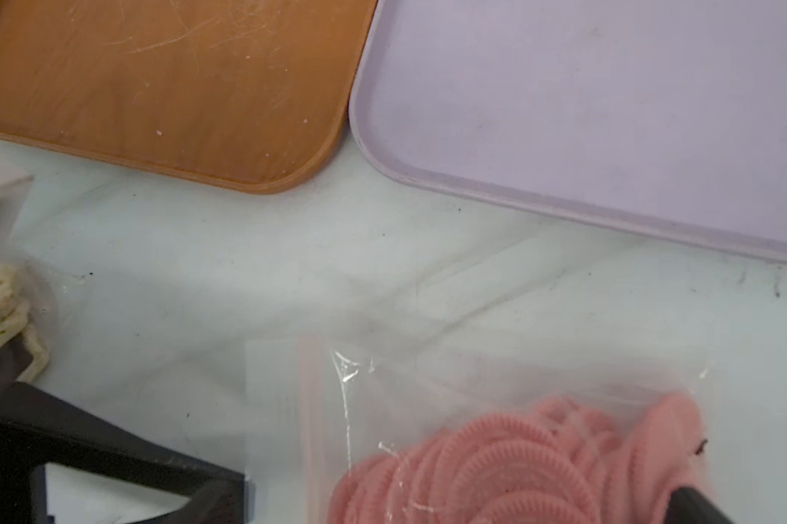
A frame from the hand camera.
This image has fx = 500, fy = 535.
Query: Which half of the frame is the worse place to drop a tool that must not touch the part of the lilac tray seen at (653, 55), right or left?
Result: Right
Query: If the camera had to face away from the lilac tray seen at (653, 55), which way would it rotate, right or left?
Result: Left
